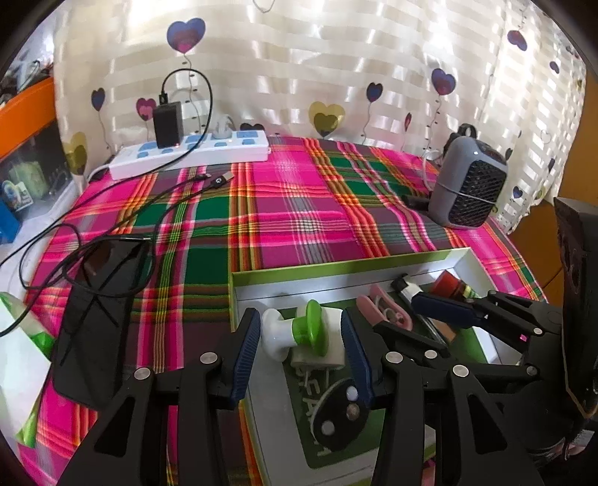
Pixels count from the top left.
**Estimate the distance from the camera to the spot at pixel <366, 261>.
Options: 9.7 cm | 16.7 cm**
16.7 cm

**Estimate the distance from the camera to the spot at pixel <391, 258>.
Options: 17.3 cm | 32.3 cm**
17.3 cm

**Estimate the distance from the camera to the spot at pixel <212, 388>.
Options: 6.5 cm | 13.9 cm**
6.5 cm

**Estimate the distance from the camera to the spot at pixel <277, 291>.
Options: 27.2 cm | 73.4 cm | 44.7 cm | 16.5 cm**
16.5 cm

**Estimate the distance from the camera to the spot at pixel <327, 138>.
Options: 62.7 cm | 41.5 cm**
41.5 cm

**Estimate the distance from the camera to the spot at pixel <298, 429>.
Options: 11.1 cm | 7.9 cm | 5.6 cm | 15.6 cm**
11.1 cm

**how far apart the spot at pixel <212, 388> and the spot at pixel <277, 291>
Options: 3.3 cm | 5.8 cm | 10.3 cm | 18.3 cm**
10.3 cm

